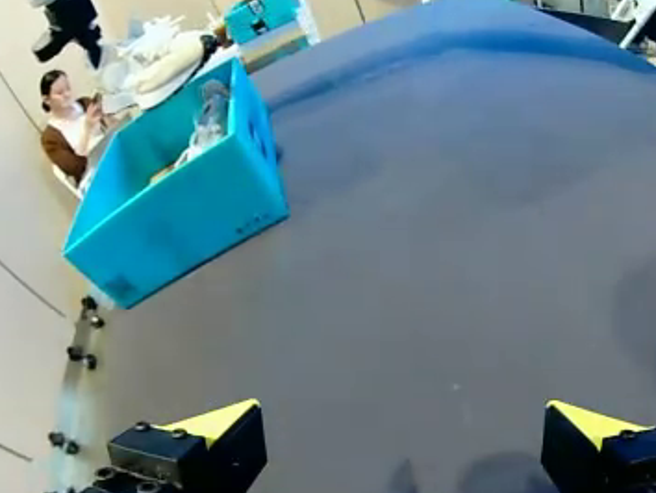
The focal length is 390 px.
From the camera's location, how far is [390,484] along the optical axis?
26.0 centimetres

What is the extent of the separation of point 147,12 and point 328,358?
260.9cm

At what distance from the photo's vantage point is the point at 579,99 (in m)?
0.442

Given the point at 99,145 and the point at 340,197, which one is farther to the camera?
the point at 99,145

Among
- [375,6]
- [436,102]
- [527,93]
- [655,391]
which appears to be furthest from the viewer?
[375,6]

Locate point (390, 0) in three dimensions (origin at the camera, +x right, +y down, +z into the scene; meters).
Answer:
(0.304, -1.491, 2.023)

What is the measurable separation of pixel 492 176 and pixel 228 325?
1.132 feet

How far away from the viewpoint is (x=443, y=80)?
23.32 inches

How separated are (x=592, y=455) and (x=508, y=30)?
0.813 metres

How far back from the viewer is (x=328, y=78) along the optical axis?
2.488 feet

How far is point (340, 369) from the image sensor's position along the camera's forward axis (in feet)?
1.125

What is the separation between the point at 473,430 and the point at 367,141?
0.417 metres

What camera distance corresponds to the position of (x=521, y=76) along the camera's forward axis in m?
0.522

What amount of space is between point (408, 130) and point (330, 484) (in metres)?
0.454

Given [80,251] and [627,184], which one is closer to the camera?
[627,184]

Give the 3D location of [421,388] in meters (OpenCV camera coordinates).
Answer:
(0.074, 0.117, 0.301)

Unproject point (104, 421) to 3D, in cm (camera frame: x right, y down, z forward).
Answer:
(-31.2, 22.3, 42.6)

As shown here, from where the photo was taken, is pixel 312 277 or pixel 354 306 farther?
pixel 312 277

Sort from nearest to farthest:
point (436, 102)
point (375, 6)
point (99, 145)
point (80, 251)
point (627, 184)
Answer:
1. point (627, 184)
2. point (80, 251)
3. point (436, 102)
4. point (99, 145)
5. point (375, 6)

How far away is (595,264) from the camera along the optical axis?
0.296 m

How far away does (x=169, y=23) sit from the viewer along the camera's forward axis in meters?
0.449

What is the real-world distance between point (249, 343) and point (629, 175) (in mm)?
458

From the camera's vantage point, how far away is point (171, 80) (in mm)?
463
